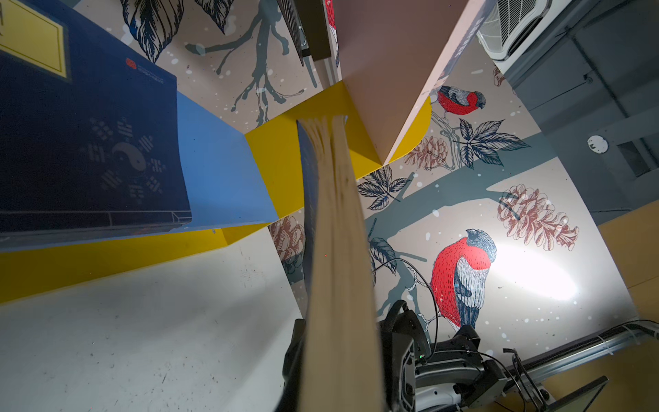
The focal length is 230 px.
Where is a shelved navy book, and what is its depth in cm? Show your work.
Position in the image: (92, 181)
Opposite edges: (95, 24), (95, 238)
Size in pixels = 238 - 24 = 214 px
Physical size ~ 13.2 cm
Distance from the camera = focal length * physical size / size in pixels = 230 * 13.2 / 214 = 14.2 cm
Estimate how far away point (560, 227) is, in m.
0.704
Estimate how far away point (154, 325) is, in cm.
31.2
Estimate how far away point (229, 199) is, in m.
0.351
